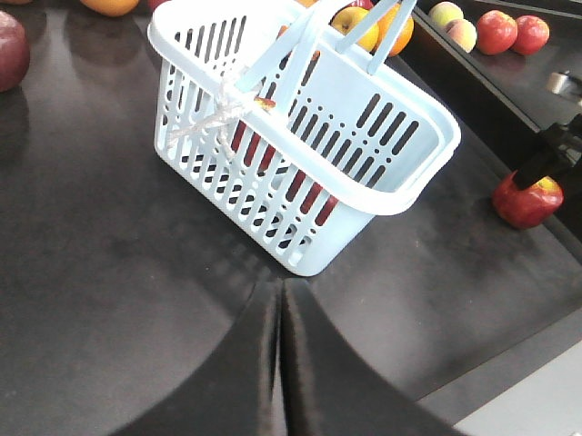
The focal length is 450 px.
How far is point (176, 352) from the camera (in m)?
0.357
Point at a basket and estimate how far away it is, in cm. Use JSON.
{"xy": [350, 143], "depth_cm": 55.0}
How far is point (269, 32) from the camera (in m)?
0.513
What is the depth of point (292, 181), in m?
0.376
